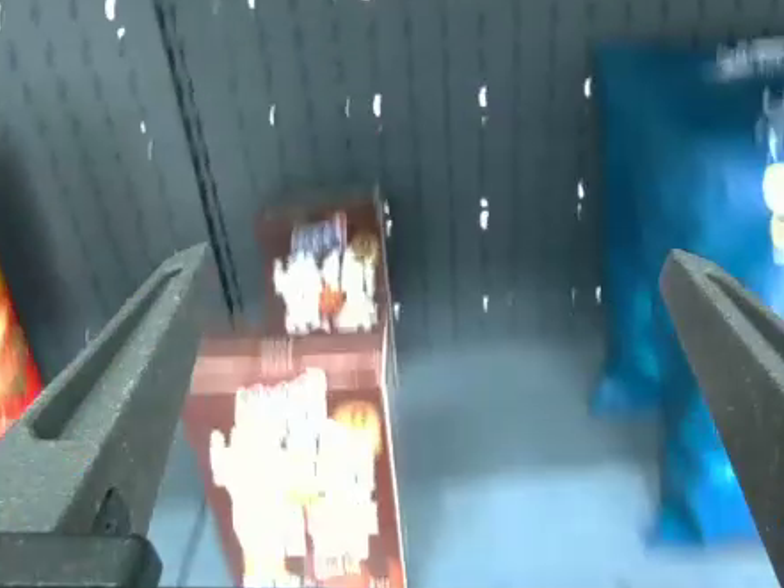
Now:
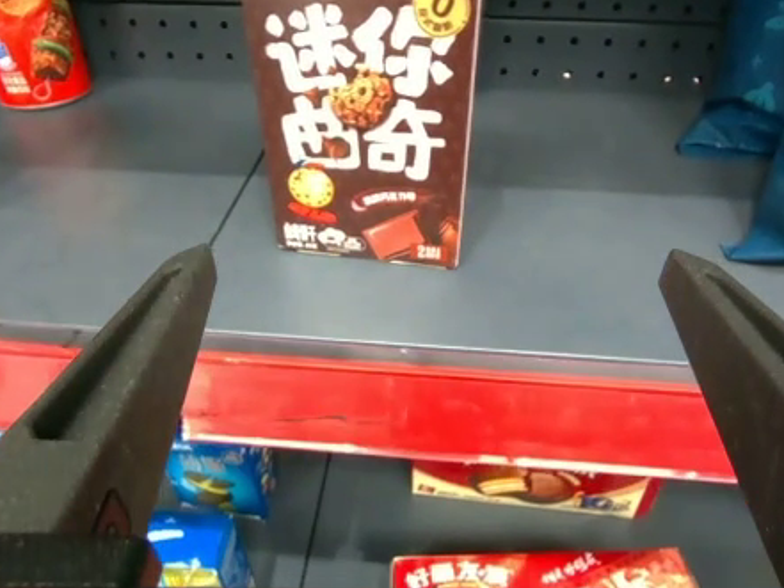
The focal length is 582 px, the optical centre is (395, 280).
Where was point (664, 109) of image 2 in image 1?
[573, 360]
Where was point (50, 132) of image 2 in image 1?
hidden
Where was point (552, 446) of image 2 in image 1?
out of view
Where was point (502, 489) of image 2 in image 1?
out of view
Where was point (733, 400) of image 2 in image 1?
on the gripper
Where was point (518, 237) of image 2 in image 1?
[460, 550]
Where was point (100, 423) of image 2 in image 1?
on the gripper
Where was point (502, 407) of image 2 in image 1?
out of view
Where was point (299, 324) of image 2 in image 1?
out of view
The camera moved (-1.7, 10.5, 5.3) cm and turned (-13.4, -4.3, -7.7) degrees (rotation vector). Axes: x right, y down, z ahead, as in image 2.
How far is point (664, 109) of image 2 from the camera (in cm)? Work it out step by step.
In image 1: (573, 360)
Lens distortion: small
Without the rotation = (573, 360) rotated by (13.4, 4.3, 7.7) degrees = (617, 250)
Shift in y = 250 - 109 = 141 px
Pixels from centre = 250 - 280 = -30 px
Depth = (focal length * move down - pixels from centre * move ahead) / shift = (582 * 10.5 - (-30) * 5.3) / 141 = (6111 - (-159)) / 141 = 6270 / 141 = 44.5 cm
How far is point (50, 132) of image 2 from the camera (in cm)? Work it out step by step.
In image 1: hidden, so can't triangulate
Depth by eye ≈ 41.0 cm
